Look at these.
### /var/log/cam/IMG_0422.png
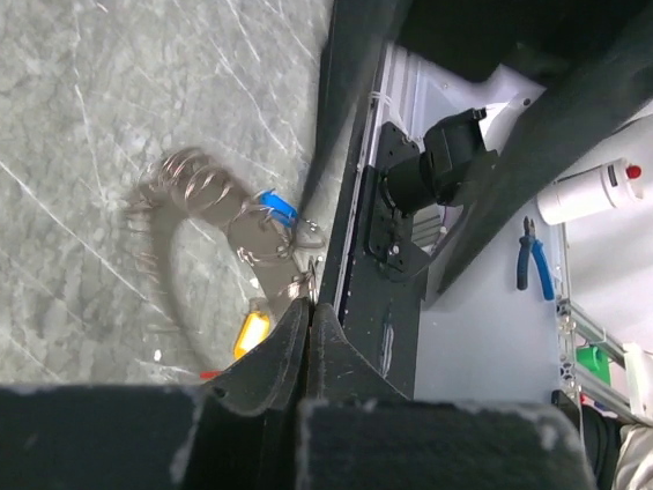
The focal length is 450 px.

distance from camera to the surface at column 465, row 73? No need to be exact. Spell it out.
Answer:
one hundred fifty-four millimetres
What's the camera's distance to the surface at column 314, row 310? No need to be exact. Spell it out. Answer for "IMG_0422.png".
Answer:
one hundred thirty-five millimetres
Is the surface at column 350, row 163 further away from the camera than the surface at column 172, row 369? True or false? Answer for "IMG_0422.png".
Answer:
true
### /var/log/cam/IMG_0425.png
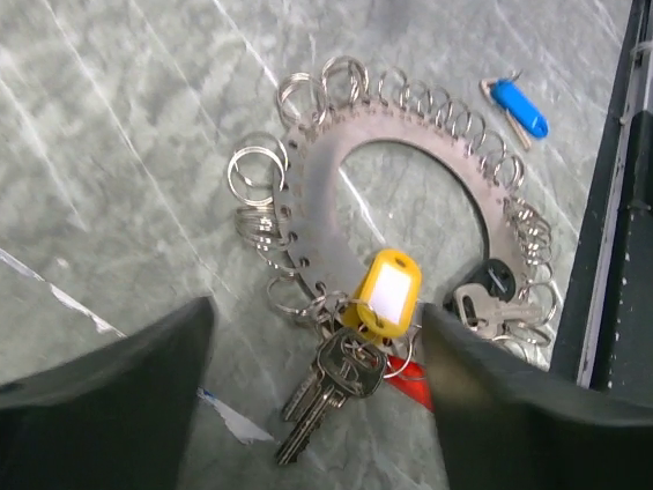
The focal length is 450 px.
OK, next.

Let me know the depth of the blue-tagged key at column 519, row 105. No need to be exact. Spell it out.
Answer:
two hundred eighty-nine millimetres
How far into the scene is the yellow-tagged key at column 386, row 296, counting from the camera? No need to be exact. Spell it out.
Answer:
one hundred seventy-six millimetres
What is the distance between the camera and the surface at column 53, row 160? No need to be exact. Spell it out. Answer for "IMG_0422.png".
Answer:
three hundred twenty-four millimetres
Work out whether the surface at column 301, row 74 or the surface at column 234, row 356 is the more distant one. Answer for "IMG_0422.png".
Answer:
the surface at column 301, row 74
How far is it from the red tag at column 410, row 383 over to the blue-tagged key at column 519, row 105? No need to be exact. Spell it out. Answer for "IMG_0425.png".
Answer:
two hundred two millimetres
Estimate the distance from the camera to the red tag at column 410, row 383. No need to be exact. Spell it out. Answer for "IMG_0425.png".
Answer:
one hundred eighty millimetres
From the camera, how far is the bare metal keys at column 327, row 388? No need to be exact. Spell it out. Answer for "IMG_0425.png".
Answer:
one hundred sixty-two millimetres
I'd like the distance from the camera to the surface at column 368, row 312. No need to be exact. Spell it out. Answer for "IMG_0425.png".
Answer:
one hundred sixty-eight millimetres
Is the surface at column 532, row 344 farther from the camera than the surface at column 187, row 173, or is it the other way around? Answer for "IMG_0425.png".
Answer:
the surface at column 532, row 344
